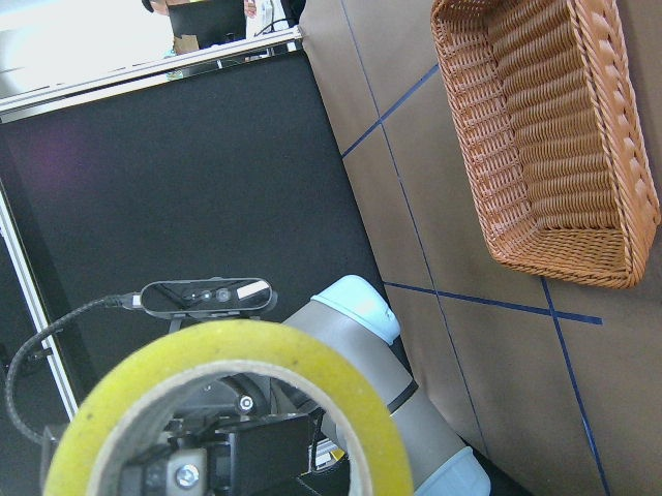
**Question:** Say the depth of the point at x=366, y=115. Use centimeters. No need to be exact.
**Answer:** about 112 centimeters

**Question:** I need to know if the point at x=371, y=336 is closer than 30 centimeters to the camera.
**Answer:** no

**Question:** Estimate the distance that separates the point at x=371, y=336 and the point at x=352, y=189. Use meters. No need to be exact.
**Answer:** about 1.08 meters

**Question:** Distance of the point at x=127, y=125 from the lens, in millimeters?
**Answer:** about 1328 millimeters

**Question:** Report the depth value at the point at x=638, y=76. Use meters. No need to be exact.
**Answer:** about 0.43 meters

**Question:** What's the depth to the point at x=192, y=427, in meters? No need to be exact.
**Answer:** about 0.20 meters

